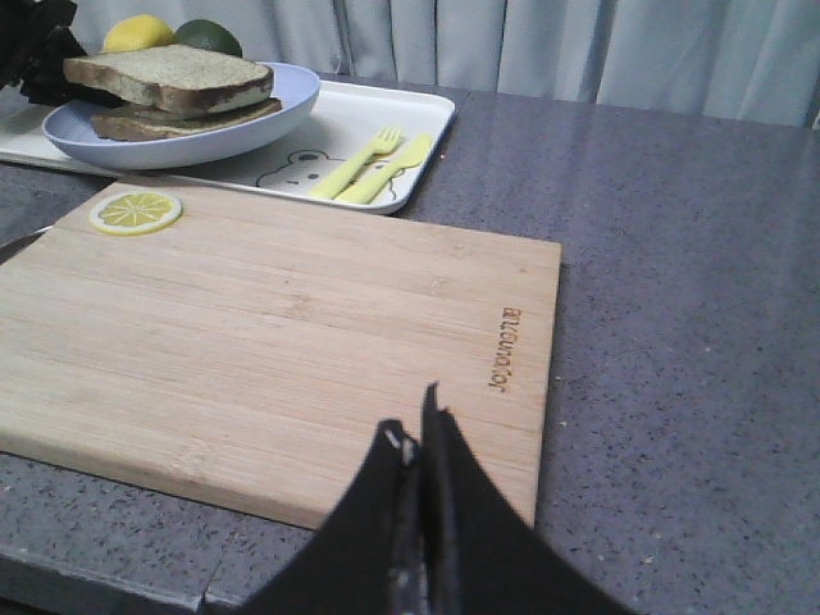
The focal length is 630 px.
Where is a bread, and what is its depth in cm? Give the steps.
Pixel: (183, 80)
Edges: (78, 57), (266, 98)
Size in the image = sqrt((266 - 78)^2 + (98 - 57)^2) = 192 px
Physical size ≈ 15.2 cm
Distance from the camera = focal length * physical size / size in the image = 630 * 15.2 / 192 = 49.9 cm
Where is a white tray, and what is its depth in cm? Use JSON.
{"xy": [349, 112], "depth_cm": 66.1}
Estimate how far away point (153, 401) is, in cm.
29.6
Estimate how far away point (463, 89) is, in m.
0.750
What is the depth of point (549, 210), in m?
0.506
